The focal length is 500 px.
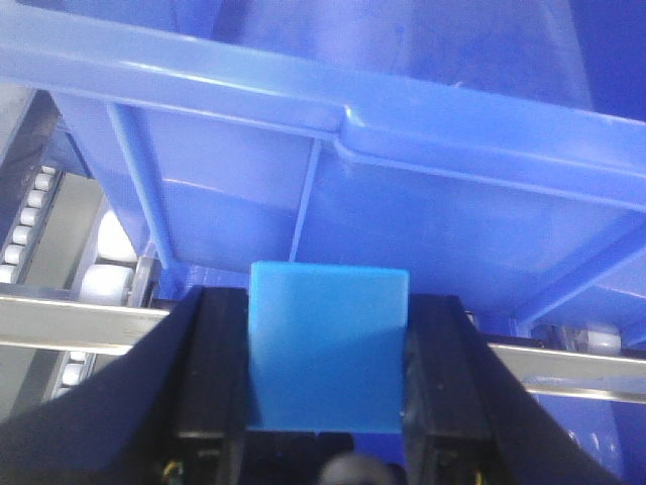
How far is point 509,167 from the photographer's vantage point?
14.6cm

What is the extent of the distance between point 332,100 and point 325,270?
59 mm

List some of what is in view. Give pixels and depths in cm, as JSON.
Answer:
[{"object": "blue bin", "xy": [423, 223], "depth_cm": 21.2}, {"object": "blue block", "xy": [328, 348], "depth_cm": 10.3}]

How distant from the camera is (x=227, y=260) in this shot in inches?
11.15

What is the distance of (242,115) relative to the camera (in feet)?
0.482

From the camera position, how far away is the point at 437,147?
0.467ft

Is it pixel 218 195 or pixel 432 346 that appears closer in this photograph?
pixel 432 346

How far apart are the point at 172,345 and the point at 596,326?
0.302m

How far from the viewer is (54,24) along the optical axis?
14.1 cm

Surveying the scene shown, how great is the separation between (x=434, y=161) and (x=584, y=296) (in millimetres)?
166

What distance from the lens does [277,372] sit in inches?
4.05

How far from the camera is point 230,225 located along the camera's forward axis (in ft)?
0.793

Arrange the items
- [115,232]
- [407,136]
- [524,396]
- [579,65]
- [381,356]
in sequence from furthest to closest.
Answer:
[579,65] > [115,232] > [407,136] > [381,356] > [524,396]

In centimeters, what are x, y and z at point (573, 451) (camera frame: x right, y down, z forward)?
(3.6, 3.2, 6.9)

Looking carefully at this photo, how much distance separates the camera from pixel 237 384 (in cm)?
9.0

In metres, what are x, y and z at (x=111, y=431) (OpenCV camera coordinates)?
(-0.025, 0.026, 0.063)

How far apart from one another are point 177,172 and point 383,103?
0.321ft

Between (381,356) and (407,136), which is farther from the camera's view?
(407,136)
